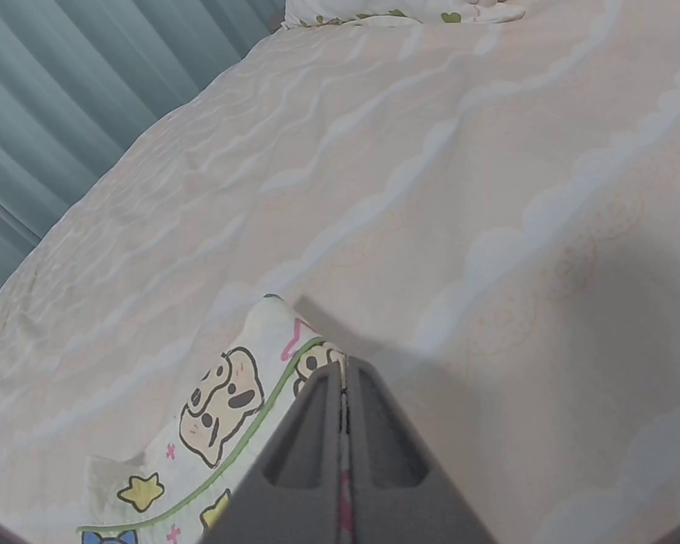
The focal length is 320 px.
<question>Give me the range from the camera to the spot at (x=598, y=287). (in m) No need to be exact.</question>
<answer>about 0.08 metres</answer>
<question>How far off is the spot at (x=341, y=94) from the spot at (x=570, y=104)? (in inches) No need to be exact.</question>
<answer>about 7 inches</answer>
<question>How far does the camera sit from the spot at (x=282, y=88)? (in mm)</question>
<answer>about 343 millimetres</answer>
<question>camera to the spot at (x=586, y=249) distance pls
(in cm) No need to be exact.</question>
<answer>about 9 centimetres</answer>
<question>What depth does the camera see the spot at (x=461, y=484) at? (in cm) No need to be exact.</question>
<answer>about 8 centimetres</answer>
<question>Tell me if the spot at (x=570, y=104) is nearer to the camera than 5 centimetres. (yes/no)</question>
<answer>no</answer>
